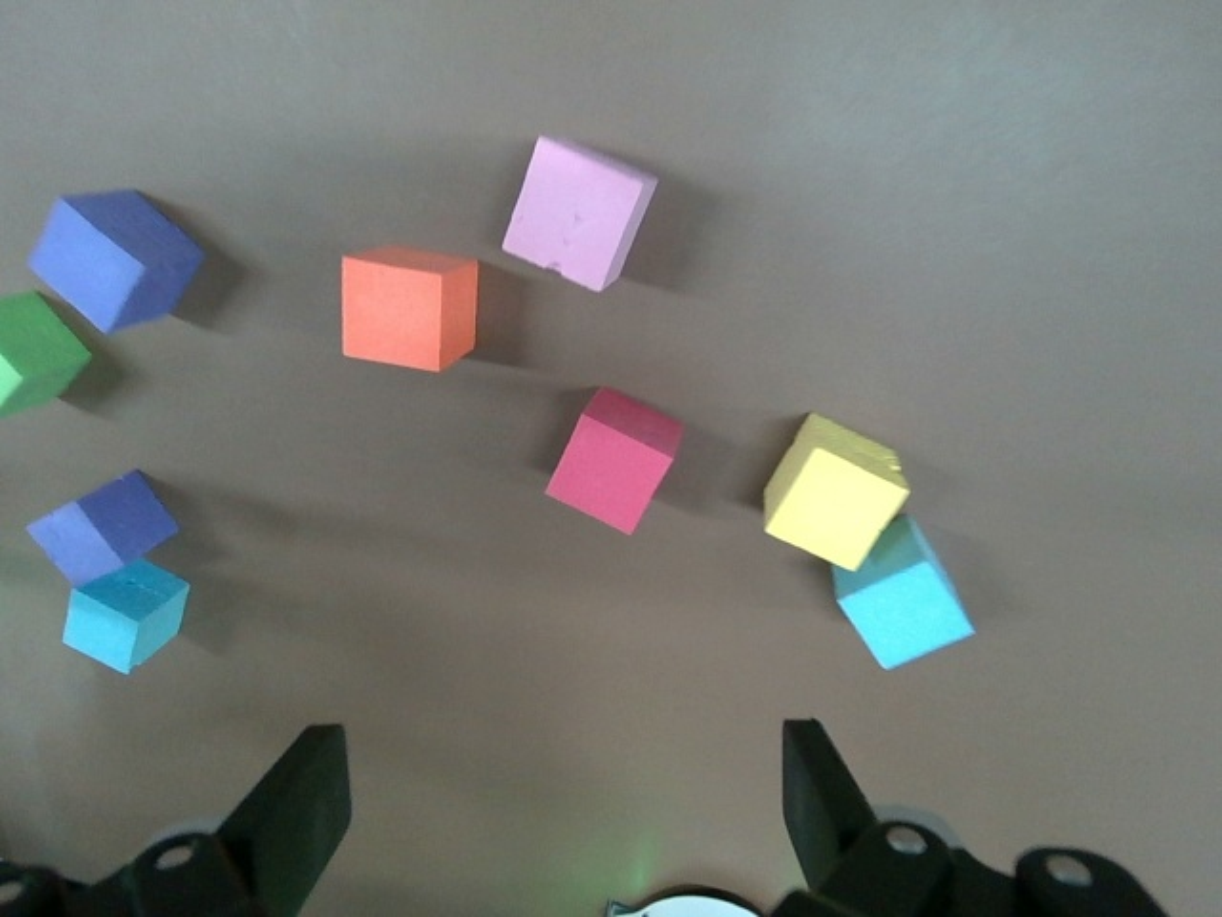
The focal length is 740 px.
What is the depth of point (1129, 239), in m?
0.396
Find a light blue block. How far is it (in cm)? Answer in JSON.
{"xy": [902, 602], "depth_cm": 44.0}
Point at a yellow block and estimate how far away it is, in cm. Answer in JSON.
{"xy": [837, 488], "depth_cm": 42.2}
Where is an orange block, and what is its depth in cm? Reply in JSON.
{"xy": [409, 297], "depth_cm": 42.4}
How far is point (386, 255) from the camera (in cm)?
44.5
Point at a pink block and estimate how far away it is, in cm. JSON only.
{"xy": [583, 201], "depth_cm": 38.7}
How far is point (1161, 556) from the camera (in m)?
0.460
